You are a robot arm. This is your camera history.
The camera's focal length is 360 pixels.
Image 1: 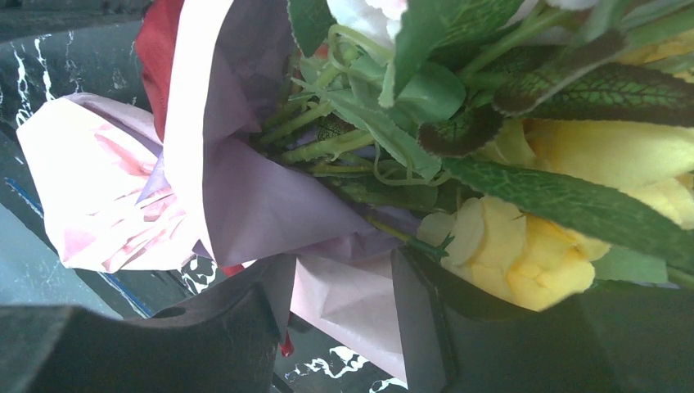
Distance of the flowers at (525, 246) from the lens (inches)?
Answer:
3.5
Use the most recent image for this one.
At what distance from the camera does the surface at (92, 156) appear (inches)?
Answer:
7.6
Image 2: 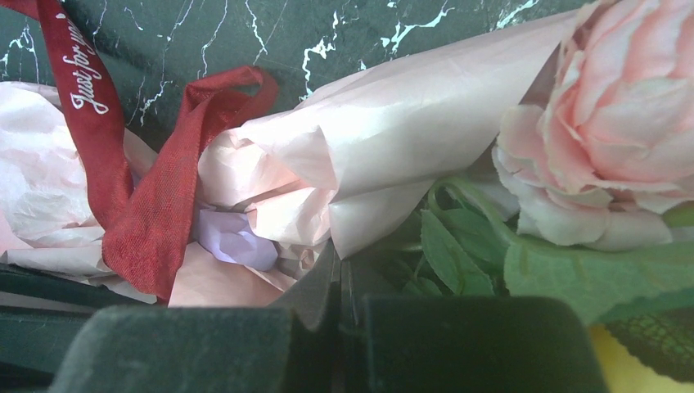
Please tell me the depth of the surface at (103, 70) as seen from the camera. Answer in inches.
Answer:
6.4
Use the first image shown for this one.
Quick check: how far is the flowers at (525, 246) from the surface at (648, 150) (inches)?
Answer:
1.4
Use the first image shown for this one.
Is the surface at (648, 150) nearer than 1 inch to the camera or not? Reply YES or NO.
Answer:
NO.
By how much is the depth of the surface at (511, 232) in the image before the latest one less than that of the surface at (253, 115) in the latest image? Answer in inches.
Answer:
2.1
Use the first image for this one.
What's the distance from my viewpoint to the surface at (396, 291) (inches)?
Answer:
5.3
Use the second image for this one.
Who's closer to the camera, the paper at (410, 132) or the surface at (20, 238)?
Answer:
paper at (410, 132)
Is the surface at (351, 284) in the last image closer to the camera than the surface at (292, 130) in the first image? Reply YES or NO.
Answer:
YES.
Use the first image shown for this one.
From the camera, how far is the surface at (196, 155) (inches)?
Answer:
3.9
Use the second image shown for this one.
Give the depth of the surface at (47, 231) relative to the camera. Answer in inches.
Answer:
6.6
